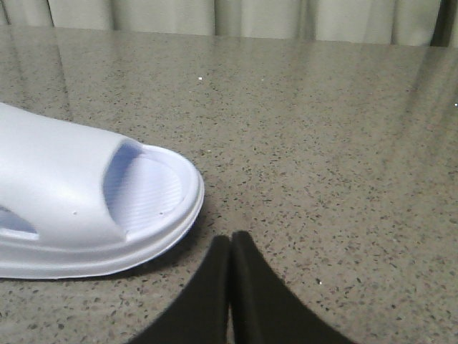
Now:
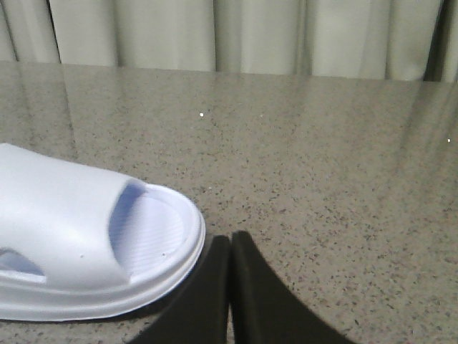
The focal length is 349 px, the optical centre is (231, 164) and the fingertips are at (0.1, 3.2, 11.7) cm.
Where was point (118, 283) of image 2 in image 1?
[114, 241]
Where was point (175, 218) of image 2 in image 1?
[173, 178]
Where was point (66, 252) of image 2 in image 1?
[60, 210]
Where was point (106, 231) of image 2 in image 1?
[100, 189]
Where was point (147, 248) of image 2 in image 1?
[143, 207]
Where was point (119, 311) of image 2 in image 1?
[116, 269]
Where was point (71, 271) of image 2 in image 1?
[64, 229]
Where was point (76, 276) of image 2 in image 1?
[70, 234]
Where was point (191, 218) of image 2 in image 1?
[189, 178]
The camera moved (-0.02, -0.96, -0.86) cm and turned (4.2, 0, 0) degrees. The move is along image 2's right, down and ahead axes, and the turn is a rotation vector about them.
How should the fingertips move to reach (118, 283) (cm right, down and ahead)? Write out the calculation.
In image 1: (114, 241)
Lens distortion: small
Without the rotation = (114, 241) rotated by (-4.2, 0, 0) degrees = (112, 268)
Shift in y = 268 - 283 = -15 px
Pixels from centre = 268 - 164 = 104 px
Depth = (focal length * move down - pixels from centre * move ahead) / shift = (349 * (-0.96) - 104 * (-0.86)) / (-15) = (-335.04 - (-89.44)) / (-15) = -245.6 / (-15) = 16.4 cm
Right of the camera = (x - centre x) * depth / focal length = (118 - 231) * 16.4 / 349 = -5.3 cm
Down from the camera = (y - centre y) * depth / focal length = (283 - 164) * 16.4 / 349 = 5.6 cm
From the fingertips = (right, down, depth) - fingertips = (-5.3, 5.6, 16.4) - (0.1, 3.2, 11.7) = (-5.4, 2.4, 4.7) cm
Would closing now pinch that exact spot? no
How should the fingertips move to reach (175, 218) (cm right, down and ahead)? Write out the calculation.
In image 1: (173, 178)
Lens distortion: small
Without the rotation = (173, 178) rotated by (-4.2, 0, 0) degrees = (173, 204)
Shift in y = 204 - 218 = -14 px
Pixels from centre = 204 - 164 = 40 px
Depth = (focal length * move down - pixels from centre * move ahead) / shift = (349 * (-0.96) - 40 * (-0.86)) / (-14) = (-335.04 - (-34.4)) / (-14) = -300.64 / (-14) = 21.5 cm
Right of the camera = (x - centre x) * depth / focal length = (175 - 231) * 21.5 / 349 = -3.4 cm
Down from the camera = (y - centre y) * depth / focal length = (218 - 164) * 21.5 / 349 = 3.3 cm
From the fingertips = (right, down, depth) - fingertips = (-3.4, 3.3, 21.5) - (0.1, 3.2, 11.7) = (-3.5, 0.1, 9.8) cm
Would closing now pinch that exact spot? no
